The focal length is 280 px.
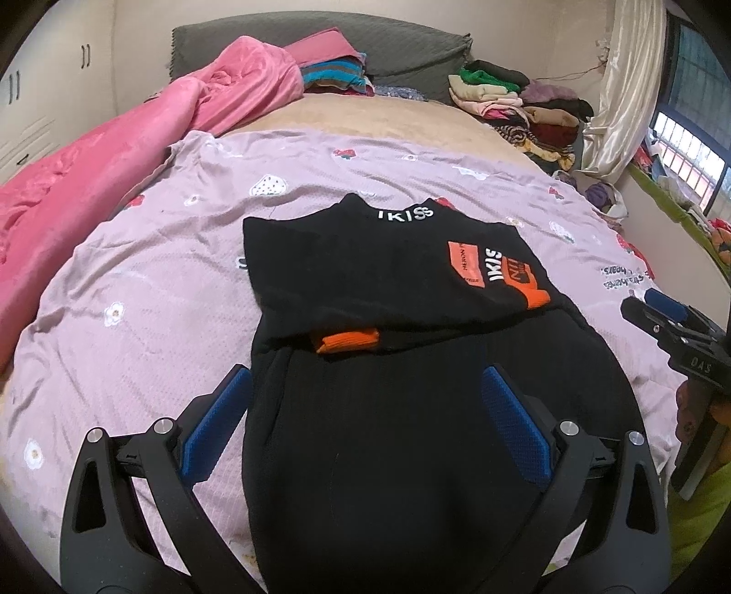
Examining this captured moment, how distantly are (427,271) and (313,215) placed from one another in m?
0.16

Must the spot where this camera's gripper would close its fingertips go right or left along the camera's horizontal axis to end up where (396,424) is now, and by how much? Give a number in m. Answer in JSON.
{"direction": "right", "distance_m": 0.024}

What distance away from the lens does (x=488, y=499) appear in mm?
153

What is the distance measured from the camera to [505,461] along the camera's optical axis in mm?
174

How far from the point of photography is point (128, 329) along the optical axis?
0.21 metres

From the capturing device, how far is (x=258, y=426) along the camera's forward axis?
0.16 metres

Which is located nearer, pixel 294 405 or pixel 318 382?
pixel 294 405

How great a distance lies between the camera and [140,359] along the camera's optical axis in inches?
7.69

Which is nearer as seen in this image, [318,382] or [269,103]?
[318,382]

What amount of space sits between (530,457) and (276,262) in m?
0.27

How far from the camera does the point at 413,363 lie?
0.23m

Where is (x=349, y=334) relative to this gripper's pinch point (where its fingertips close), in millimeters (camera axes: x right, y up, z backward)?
(-12, -1, -97)

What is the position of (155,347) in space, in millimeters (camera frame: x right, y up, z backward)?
(-196, -54, -207)

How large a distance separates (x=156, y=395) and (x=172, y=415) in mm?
26

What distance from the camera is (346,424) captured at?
18.5cm

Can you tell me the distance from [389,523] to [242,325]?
0.21 m

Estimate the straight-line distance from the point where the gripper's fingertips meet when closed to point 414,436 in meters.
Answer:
0.10

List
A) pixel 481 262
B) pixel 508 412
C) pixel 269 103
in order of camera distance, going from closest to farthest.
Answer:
pixel 508 412 → pixel 481 262 → pixel 269 103

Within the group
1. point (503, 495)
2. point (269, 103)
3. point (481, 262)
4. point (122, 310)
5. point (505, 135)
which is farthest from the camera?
point (505, 135)

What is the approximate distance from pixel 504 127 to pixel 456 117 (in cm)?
36.0

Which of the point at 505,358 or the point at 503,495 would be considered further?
the point at 505,358

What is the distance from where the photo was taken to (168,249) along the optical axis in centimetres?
28.4

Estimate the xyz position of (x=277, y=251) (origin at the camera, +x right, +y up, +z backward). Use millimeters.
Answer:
(-93, 42, -286)

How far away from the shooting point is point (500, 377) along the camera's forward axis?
99mm

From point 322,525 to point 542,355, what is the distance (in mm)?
261

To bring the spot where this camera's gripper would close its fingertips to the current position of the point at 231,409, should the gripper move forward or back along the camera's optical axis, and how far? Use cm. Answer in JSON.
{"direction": "back", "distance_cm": 4.1}

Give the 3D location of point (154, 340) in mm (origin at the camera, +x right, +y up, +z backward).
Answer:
(-201, -48, -212)
